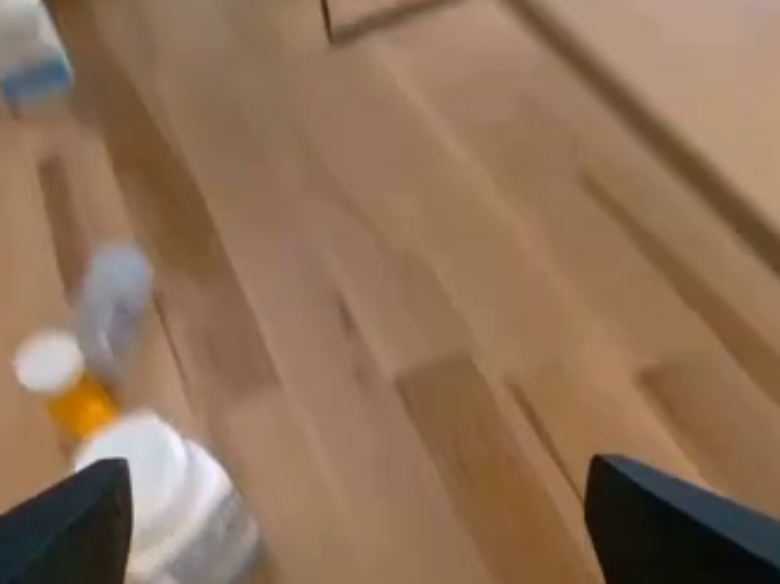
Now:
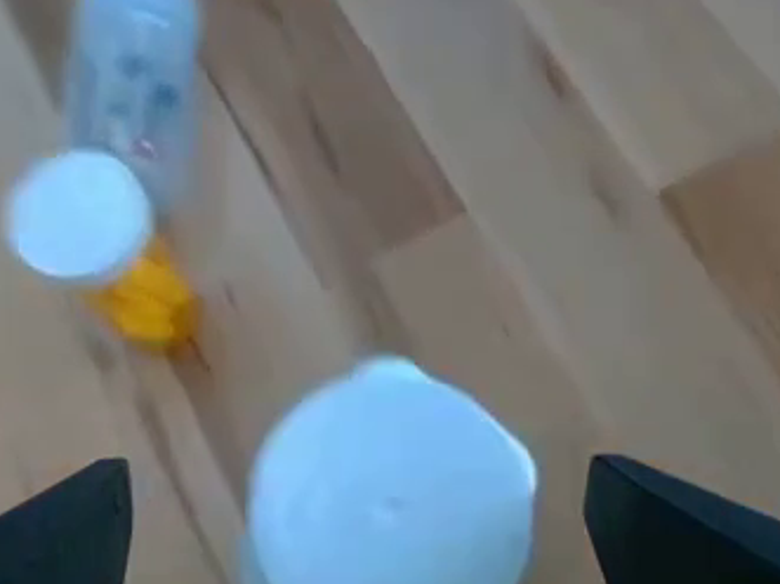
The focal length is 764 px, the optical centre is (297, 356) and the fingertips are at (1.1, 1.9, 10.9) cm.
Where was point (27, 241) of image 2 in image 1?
[23, 373]
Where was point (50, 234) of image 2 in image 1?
[37, 370]
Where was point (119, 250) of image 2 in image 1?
[66, 378]
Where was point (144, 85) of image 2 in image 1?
[120, 319]
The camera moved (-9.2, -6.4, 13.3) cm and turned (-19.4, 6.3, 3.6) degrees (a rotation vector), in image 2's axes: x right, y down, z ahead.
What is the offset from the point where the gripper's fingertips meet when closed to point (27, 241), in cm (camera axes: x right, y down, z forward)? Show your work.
In image 1: (23, 373)
Lens distortion: small
Without the rotation = (23, 373) rotated by (19.4, -6.3, -3.6) degrees = (-100, 122)
Shift in x = -100 − 27 = -127 px
Pixels from centre = -100 − 297 = -397 px
Depth = (focal length × move right − pixels from centre × move ahead) / shift = (764 × (-9.2) − (-397) × 13.3) / (-127) = (-7028.8 − (-5280.1)) / (-127) = -1748.7 / (-127) = 13.8 cm
Right of the camera = (x − centre x) × depth / focal length = (27 − 297) × 13.8 / 764 = -4.9 cm
Down from the camera = (y − centre y) × depth / focal length = (241 − 356) × 13.8 / 764 = -2.1 cm
Offset = (right, down, depth) − fingertips = (-4.9, -2.1, 13.8) − (1.1, 1.9, 10.9) = (-6.0, -4.0, 2.9) cm
Would the fingertips close on that exact spot? no
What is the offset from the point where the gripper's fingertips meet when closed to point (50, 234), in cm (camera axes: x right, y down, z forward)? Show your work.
In image 1: (37, 370)
Lens distortion: small
Without the rotation = (37, 370) rotated by (19.4, -6.3, -3.6) degrees = (-85, 118)
Shift in x = -85 − 50 = -135 px
Pixels from centre = -85 − 297 = -382 px
Depth = (focal length × move right − pixels from centre × move ahead) / shift = (764 × (-9.2) − (-382) × 13.3) / (-135) = (-7028.8 − (-5080.6)) / (-135) = -1948.2 / (-135) = 14.4 cm
Right of the camera = (x − centre x) × depth / focal length = (50 − 297) × 14.4 / 764 = -4.7 cm
Down from the camera = (y − centre y) × depth / focal length = (234 − 356) × 14.4 / 764 = -2.3 cm
Offset = (right, down, depth) − fingertips = (-4.7, -2.3, 14.4) − (1.1, 1.9, 10.9) = (-5.8, -4.2, 3.5) cm
Would the fingertips close on that exact spot? no
